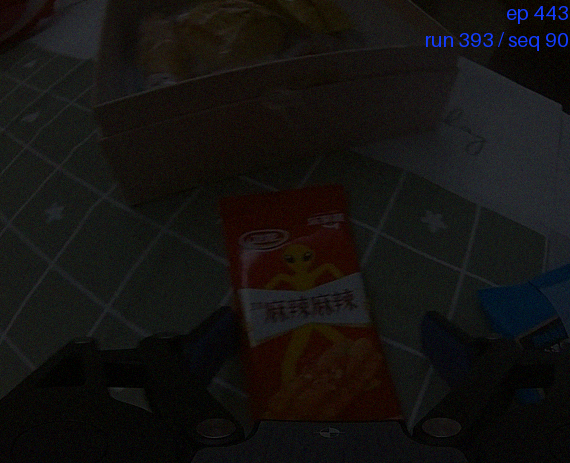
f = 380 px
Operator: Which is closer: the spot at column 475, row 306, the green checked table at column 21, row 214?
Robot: The spot at column 475, row 306
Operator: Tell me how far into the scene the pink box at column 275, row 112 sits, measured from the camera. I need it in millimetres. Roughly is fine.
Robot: 179mm
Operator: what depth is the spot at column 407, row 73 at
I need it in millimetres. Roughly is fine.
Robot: 184mm
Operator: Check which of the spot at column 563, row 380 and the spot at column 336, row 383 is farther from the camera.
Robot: The spot at column 336, row 383
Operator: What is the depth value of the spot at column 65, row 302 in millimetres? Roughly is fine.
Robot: 168mm
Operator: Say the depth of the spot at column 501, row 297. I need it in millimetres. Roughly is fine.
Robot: 160mm
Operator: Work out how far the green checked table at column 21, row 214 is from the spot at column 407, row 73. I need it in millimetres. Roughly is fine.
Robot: 242mm
